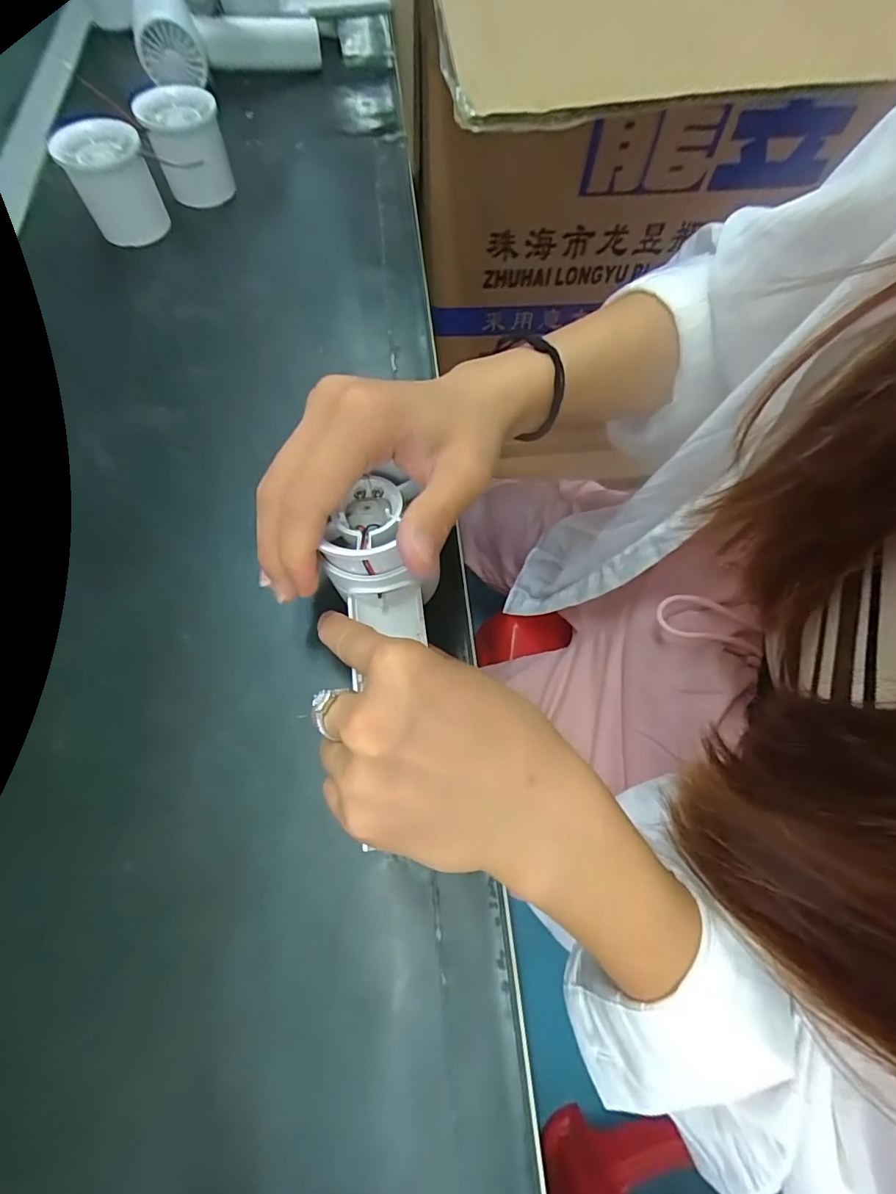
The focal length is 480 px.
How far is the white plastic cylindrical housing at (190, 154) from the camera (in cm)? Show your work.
Endpoints: (158, 86), (219, 207)
Real span ≈ 10.1 cm
Span in the image = √((219 − 158)² + (207 − 86)²) = 136 px
Depth = focal length × real span / span in the image = 480 × 10.1 / 136 = 35.6 cm
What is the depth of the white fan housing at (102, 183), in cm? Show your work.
Endpoints: (78, 120), (159, 241)
Real span ≈ 10.4 cm
Span in the image = √((159 − 78)² + (241 − 120)²) = 146 px
Depth = focal length × real span / span in the image = 480 × 10.4 / 146 = 34.2 cm
